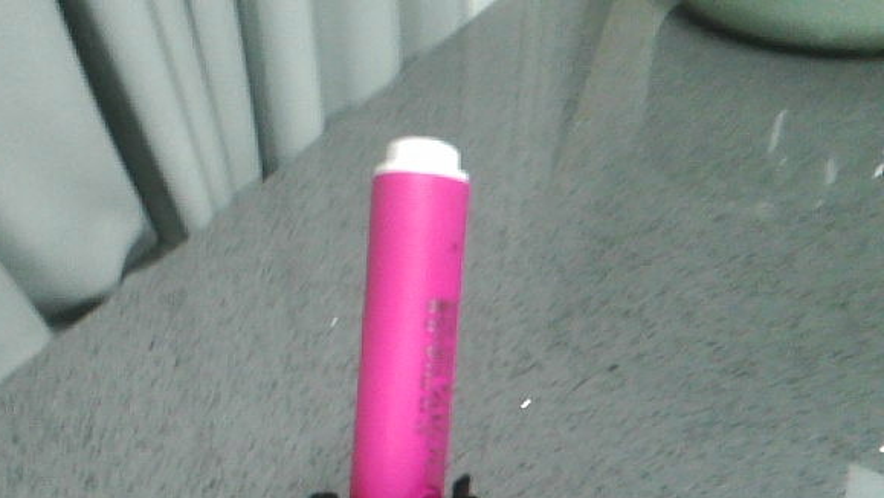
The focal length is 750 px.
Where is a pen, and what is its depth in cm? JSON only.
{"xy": [409, 414], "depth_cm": 10.6}
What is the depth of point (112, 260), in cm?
45.4
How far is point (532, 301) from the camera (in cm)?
40.3
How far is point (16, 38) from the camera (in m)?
0.349
